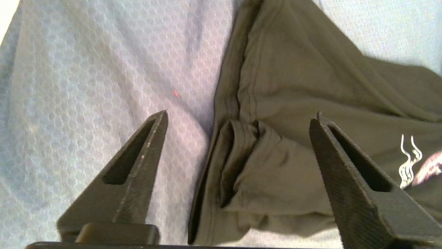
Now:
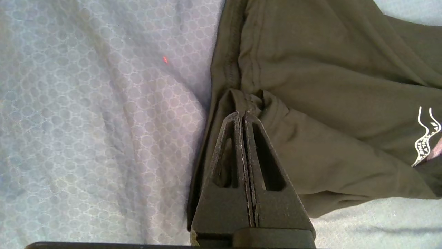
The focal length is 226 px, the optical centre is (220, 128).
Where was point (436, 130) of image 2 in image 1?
[418, 158]
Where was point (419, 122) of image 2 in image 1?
[402, 149]
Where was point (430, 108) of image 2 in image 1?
[412, 136]
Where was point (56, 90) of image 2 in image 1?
[84, 117]
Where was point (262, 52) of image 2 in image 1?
[258, 88]
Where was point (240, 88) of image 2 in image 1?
[239, 119]
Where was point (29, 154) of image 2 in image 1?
[55, 171]
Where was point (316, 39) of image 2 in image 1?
[305, 76]
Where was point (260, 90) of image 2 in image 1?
[256, 121]
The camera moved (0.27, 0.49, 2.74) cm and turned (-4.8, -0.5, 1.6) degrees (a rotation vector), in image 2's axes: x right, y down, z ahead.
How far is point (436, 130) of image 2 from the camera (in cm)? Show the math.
Same point in image 1: (418, 158)
Lens distortion: too large to triangulate
Estimated depth: about 32.2 cm
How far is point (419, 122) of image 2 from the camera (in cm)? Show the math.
Same point in image 1: (402, 149)
Lens distortion: small
With the camera's turn undone = (402, 149) rotated by (4.8, 0.5, -1.6) degrees = (405, 125)
Parallax in x = 405 - 419 = -14 px
Pixels from centre = 405 - 220 = 185 px
Depth = (focal length * move right - pixels from centre * move ahead) / parallax = (226 * 0.27 - 185 * 2.74) / (-14) = (61.02 - 506.9) / (-14) = -445.88 / (-14) = 31.8 cm
